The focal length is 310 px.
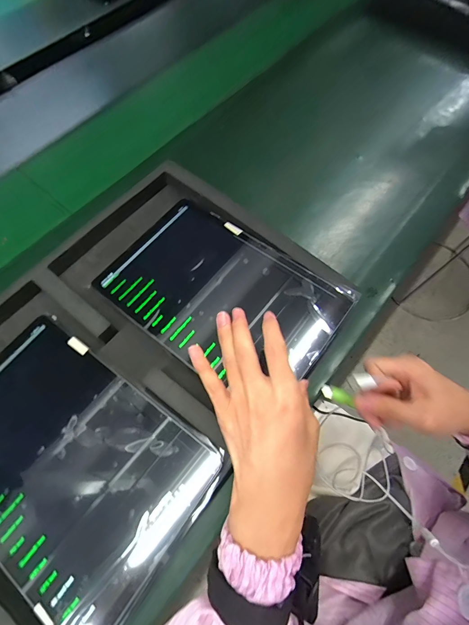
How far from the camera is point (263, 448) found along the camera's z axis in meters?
0.223

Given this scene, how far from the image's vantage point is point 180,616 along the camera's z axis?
0.218 m

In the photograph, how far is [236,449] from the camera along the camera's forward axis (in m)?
0.237

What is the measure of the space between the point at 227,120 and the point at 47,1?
508 millimetres

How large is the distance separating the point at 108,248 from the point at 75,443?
22.6cm

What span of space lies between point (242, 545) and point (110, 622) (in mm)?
123

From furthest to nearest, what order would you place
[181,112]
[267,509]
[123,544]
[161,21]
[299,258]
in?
[161,21]
[181,112]
[299,258]
[123,544]
[267,509]

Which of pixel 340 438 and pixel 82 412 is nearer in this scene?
pixel 82 412

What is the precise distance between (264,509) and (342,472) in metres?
0.232

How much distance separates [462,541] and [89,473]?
1.276ft

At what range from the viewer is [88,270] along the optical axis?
1.207 feet

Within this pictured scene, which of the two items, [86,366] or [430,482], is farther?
[430,482]

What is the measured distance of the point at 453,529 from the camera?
1.107ft

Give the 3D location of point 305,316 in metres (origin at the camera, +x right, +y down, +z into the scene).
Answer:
(0.077, 0.004, 0.332)

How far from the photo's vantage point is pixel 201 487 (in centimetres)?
26.5

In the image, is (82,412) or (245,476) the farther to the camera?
(82,412)

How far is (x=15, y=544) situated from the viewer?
0.830 feet

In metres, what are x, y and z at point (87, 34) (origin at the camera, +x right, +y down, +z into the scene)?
(-0.269, -0.509, 0.564)

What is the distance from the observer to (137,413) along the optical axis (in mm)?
294

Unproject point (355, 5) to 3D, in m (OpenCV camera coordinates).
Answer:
(0.280, -0.710, 0.713)

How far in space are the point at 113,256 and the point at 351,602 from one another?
48.0 cm

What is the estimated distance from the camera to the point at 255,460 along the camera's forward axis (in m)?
0.223

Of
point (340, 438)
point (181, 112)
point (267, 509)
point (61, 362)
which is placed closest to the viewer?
point (267, 509)
